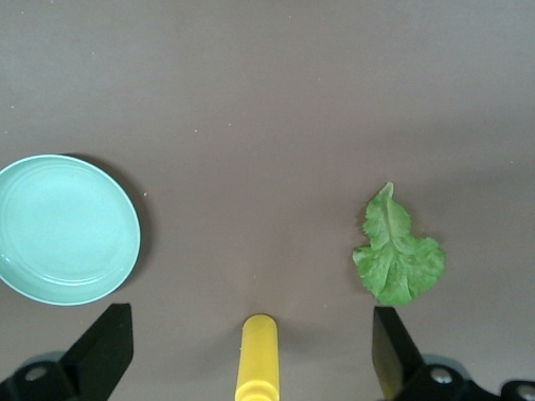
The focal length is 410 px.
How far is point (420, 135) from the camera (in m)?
0.524
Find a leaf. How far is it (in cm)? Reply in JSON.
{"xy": [402, 265], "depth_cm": 55.1}
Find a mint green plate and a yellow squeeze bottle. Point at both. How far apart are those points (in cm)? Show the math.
Mint green plate: at (58, 225), depth ≈ 52.5 cm
Yellow squeeze bottle: at (257, 395), depth ≈ 42.5 cm
Offset in the image plane ≈ 30.9 cm
Depth offset = 52.5 - 42.5 = 10.0 cm
Total distance = sqrt(offset in the image plane^2 + depth offset^2) = sqrt(30.9^2 + 10.0^2) = 32.5 cm
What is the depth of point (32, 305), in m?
0.553
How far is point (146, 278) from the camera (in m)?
0.551
